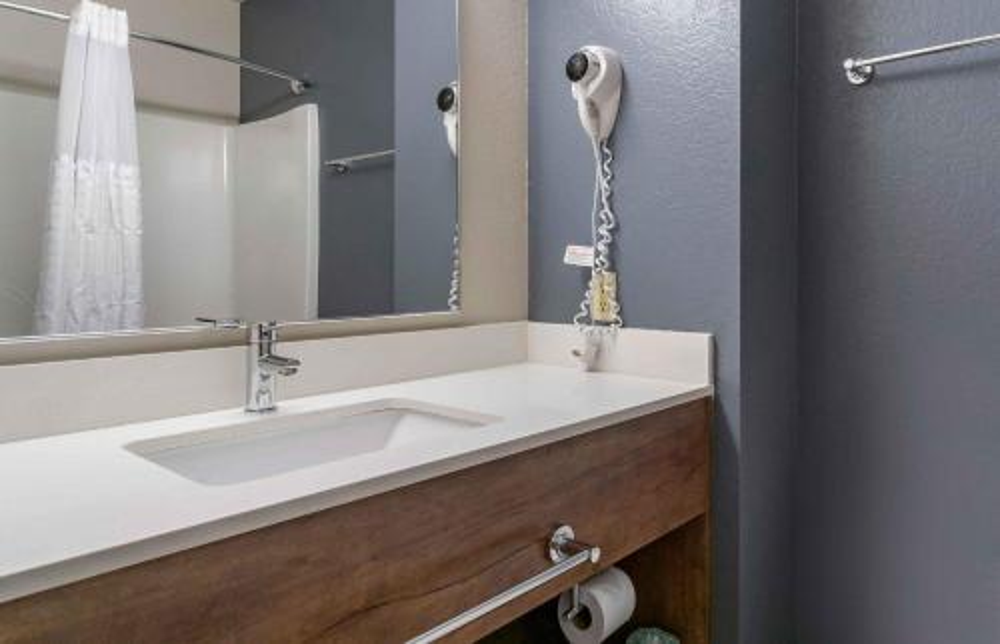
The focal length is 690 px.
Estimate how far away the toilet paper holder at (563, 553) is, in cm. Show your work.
Opposite edges: (594, 546), (568, 618)
True span ≈ 10.8 cm
Span in the image = sqrt((594 - 568)^2 + (618 - 546)^2) = 77 px
Depth = focal length * true span / span in the image = 690 * 10.8 / 77 = 96.8 cm
